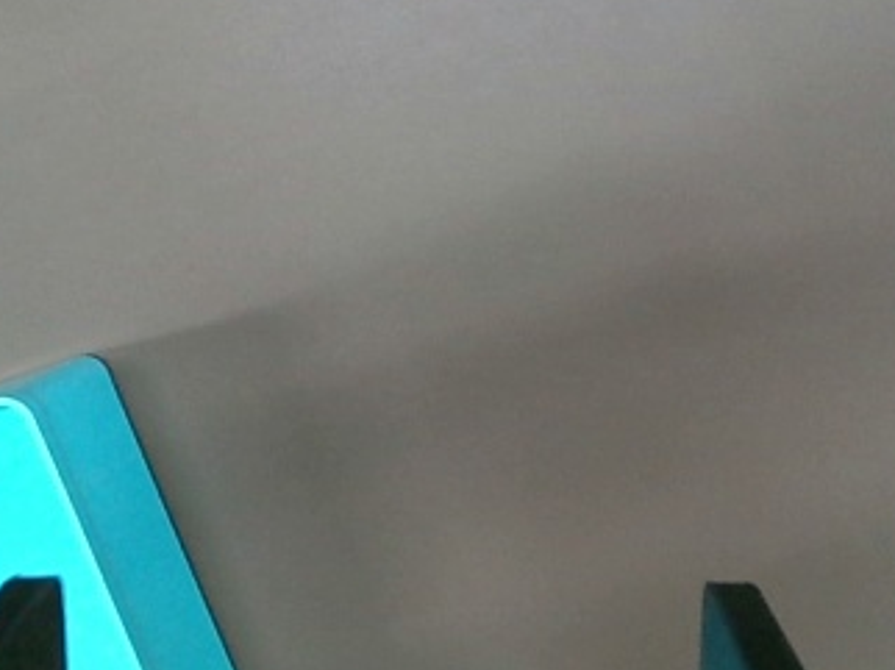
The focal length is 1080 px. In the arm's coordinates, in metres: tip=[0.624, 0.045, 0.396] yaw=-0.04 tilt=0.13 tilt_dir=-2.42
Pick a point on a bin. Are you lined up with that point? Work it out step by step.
Bin: at (145, 546)
Where the gripper would land: (511, 171)
Error right in the picture ≈ -0.191 m
Error up in the picture ≈ -0.188 m
Picture right, in the arm's axes = (cos(yaw), sin(yaw)) = (cos(-0.04), sin(-0.04)) = (0.999, -0.040)
Picture up, in the arm's axes = (-sin(yaw), cos(yaw)) = (0.040, 0.999)
Move = error right × picture right + error up × picture up = -0.191 × (0.999, -0.040) + (-0.188) × (0.040, 0.999) = (-0.198, -0.180) m
Target = tip + move = (0.624, 0.045) + (-0.198, -0.180) = (0.426, -0.135) m
Distance to move = √((-0.198)² + (-0.180)²) = 0.268 m
Lined up (within 0.02 m)? 0.268 ≥ 0.02, so no
